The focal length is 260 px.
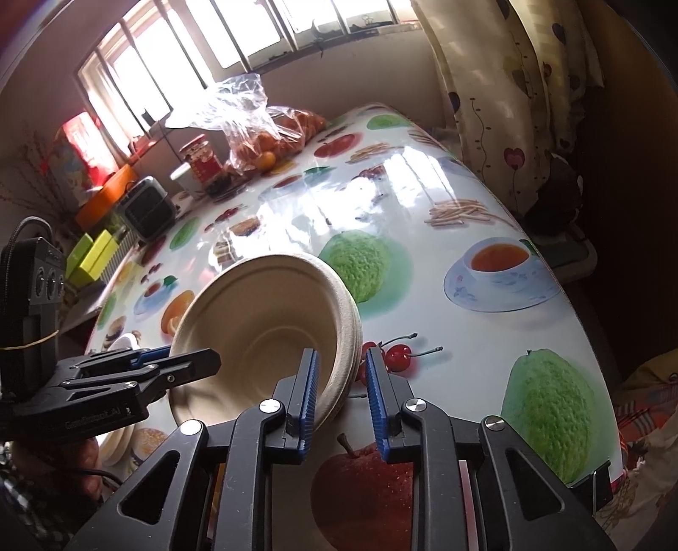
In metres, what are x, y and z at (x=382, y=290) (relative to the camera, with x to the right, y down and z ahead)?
(0.034, 0.002, 0.200)

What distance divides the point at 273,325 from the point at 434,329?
11.3cm

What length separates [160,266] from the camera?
0.39m

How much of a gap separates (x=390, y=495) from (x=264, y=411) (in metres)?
0.10

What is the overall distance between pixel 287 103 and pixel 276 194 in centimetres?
40.1

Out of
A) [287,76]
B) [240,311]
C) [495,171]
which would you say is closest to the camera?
[240,311]

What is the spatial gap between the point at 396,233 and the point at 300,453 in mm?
202

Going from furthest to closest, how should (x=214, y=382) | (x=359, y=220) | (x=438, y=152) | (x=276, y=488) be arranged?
(x=438, y=152), (x=359, y=220), (x=214, y=382), (x=276, y=488)

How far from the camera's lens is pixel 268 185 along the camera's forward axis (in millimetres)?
419

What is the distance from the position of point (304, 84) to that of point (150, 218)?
0.51 m

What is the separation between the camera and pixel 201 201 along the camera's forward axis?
20.37 inches

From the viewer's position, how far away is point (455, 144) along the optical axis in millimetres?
545

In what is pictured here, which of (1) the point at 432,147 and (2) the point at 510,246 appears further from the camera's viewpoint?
(1) the point at 432,147

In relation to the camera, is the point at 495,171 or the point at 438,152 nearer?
the point at 438,152

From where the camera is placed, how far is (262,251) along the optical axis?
0.29 metres

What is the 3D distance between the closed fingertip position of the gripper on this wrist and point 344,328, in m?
0.02

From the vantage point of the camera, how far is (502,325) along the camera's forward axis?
14.2cm

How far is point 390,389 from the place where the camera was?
0.09 m

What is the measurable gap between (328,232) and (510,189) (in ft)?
1.21

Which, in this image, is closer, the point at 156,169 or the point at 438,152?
the point at 438,152

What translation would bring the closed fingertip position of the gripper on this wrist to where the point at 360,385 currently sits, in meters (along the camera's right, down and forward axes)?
(0.013, 0.026, 0.031)

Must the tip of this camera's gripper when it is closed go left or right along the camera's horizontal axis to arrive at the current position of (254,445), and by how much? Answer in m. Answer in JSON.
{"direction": "left", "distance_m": 0.024}

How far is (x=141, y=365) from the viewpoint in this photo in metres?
0.15

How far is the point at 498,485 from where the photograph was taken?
0.135 ft

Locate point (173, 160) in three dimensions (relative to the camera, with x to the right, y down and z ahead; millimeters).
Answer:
(-553, -431, 672)

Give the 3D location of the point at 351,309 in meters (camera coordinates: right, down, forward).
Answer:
(0.006, 0.010, 0.125)

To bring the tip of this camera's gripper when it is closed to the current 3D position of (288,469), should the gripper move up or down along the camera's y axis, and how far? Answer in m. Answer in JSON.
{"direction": "down", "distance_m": 0.082}
